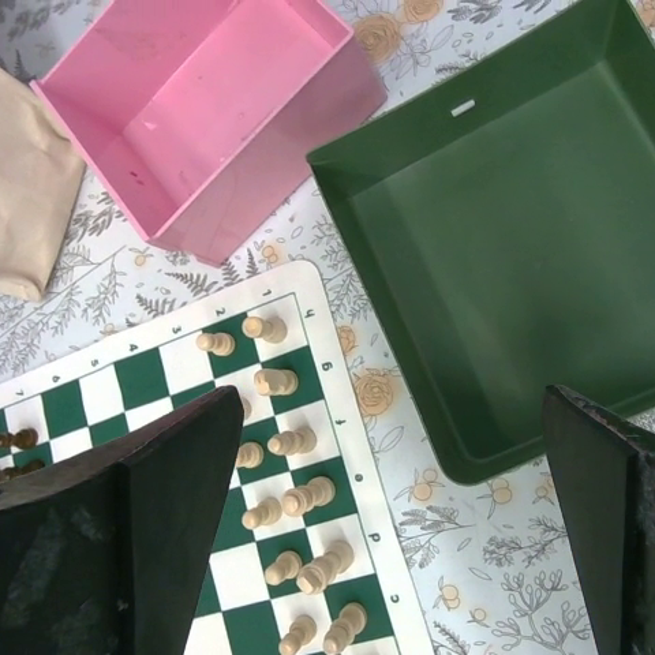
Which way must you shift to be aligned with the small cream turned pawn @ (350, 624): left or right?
left
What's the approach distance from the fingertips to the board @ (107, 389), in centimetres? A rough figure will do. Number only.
14
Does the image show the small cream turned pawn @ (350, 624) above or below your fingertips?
below
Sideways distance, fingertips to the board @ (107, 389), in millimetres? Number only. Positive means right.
-208
